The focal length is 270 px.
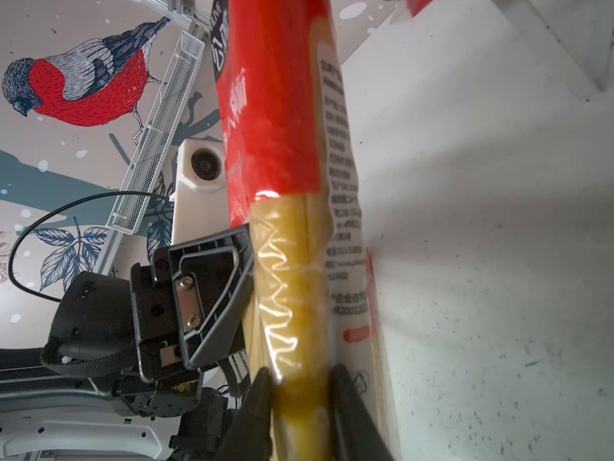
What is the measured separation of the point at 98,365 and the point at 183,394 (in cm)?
7.4

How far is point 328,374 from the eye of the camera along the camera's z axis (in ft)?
0.278

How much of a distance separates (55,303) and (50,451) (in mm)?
393

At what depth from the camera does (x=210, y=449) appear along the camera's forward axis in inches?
14.69

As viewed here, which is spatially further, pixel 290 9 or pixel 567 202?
pixel 567 202

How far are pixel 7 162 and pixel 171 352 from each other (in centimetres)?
71.8

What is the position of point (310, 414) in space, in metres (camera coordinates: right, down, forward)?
(0.001, 0.052, 0.081)

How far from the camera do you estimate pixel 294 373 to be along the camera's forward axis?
82mm

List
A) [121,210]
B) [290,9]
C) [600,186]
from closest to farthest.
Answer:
1. [290,9]
2. [600,186]
3. [121,210]

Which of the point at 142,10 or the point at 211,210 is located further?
the point at 142,10

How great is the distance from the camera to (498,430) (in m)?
0.187

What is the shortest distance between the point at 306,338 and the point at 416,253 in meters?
0.241

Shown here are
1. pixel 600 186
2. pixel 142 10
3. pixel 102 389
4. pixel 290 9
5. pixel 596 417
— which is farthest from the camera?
pixel 142 10

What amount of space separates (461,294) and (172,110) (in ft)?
2.319

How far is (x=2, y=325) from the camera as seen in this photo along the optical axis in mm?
554

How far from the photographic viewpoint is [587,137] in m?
0.189

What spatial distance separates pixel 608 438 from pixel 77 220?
0.839 meters

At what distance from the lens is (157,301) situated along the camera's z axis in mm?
156

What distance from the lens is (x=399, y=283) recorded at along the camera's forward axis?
301 mm

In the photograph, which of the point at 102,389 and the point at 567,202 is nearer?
the point at 567,202

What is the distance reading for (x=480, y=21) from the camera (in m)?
0.306

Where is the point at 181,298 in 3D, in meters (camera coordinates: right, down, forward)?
(-0.071, 0.036, 0.151)

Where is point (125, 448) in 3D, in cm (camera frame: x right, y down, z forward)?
(-22.7, 25.5, 33.4)
